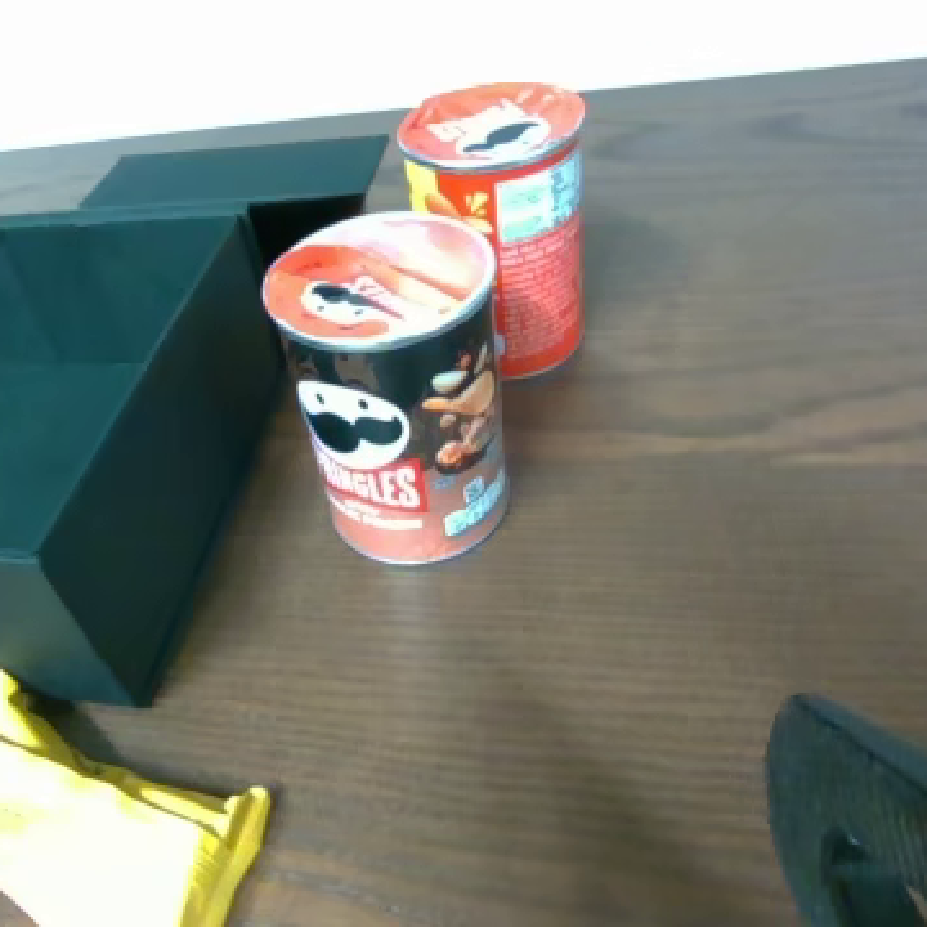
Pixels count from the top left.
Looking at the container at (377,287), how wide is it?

That'd be about 2.5 in.

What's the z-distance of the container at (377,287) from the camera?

Roughly 9.9 in.

